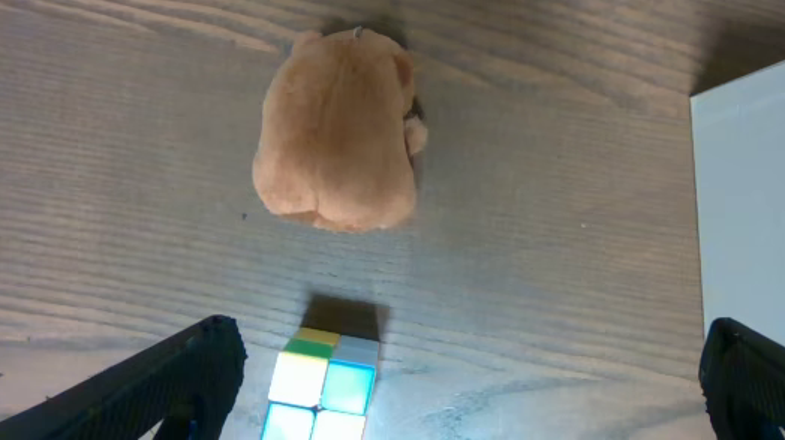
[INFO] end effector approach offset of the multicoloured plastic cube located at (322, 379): 108 mm
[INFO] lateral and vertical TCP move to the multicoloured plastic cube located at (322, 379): left 74 mm / down 135 mm
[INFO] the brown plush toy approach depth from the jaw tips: 140 mm
